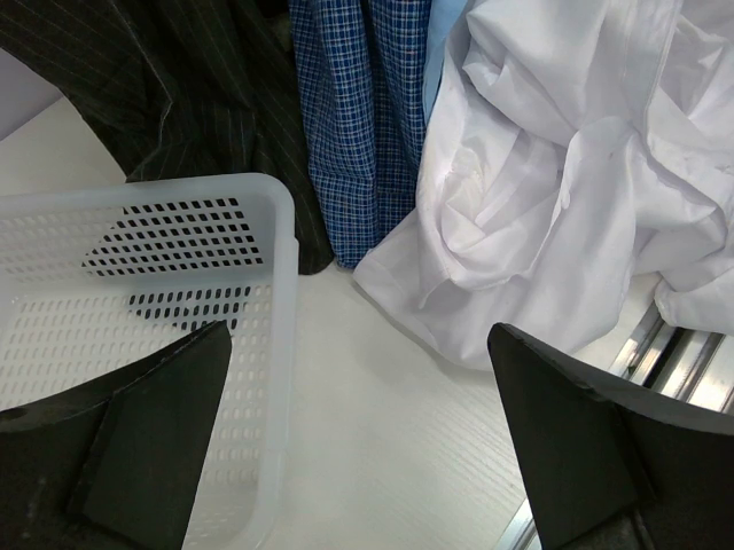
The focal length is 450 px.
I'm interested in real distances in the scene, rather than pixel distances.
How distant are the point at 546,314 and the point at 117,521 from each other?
0.273 m

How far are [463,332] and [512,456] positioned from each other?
0.333 ft

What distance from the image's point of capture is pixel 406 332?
38.4 cm

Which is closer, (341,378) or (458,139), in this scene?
(458,139)

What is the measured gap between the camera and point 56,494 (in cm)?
6.6

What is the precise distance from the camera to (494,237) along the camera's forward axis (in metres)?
0.316

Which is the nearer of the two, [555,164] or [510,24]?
[510,24]

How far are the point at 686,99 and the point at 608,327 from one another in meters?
0.190

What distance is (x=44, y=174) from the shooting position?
51.4cm

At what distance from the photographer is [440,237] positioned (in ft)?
0.983

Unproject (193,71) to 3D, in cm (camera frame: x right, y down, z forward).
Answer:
(-14.7, -17.4, 37.0)

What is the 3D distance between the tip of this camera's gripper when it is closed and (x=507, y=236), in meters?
0.202

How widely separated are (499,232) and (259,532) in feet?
0.790

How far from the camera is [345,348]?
38.4cm

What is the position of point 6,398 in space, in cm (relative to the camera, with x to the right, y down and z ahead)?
(-32.0, 10.5, 39.0)

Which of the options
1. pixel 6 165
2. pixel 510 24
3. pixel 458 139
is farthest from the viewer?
pixel 6 165

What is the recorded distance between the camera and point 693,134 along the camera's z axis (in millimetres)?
312

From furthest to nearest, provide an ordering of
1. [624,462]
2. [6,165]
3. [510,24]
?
[6,165], [510,24], [624,462]

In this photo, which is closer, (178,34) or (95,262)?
(178,34)

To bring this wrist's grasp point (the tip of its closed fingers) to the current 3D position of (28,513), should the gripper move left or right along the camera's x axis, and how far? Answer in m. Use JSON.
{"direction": "left", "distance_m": 0.046}

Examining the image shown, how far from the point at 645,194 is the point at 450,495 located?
0.245 meters

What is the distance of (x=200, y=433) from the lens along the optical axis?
12.2cm

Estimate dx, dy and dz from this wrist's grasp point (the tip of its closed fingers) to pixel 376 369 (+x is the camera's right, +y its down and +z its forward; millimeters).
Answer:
(8, 56, 224)

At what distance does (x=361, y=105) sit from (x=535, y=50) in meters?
0.123

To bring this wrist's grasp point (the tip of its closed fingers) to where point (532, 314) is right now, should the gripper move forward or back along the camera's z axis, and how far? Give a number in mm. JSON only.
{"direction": "forward", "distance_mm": 151}

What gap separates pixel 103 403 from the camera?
0.080 metres

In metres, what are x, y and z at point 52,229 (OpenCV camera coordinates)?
(-0.268, -0.042, 0.374)
